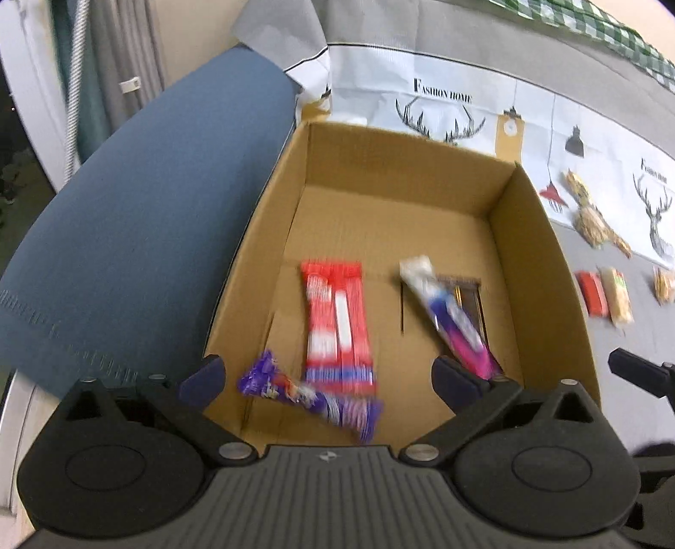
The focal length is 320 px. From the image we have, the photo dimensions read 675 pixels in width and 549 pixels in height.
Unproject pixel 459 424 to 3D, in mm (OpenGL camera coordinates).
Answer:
(31, -37, -69)

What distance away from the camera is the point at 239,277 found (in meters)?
0.216

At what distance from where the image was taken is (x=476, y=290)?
320mm

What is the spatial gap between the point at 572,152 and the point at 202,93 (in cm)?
69.6

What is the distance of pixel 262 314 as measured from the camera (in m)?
0.277

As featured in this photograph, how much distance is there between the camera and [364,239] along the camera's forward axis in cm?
37.2

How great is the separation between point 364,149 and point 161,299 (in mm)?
282

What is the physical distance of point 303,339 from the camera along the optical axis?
286 mm

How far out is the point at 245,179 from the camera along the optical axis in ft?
1.030

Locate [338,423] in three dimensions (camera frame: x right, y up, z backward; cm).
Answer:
(0.1, -11.4, -22.5)

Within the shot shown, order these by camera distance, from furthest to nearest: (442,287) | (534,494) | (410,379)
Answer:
(442,287), (410,379), (534,494)

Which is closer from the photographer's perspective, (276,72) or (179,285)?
(179,285)

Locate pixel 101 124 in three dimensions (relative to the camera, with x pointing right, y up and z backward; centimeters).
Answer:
(-54.9, 35.5, -52.8)

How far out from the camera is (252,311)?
248mm

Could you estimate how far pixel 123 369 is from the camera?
0.162m

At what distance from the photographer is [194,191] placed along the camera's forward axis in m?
0.250

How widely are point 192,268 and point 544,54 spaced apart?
719mm

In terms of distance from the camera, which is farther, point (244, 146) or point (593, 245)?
point (593, 245)

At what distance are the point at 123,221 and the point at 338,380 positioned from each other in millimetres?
218

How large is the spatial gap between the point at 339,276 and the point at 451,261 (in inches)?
5.56

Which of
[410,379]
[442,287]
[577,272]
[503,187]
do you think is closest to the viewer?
[410,379]

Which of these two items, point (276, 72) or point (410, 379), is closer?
point (410, 379)

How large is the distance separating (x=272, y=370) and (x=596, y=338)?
433 mm
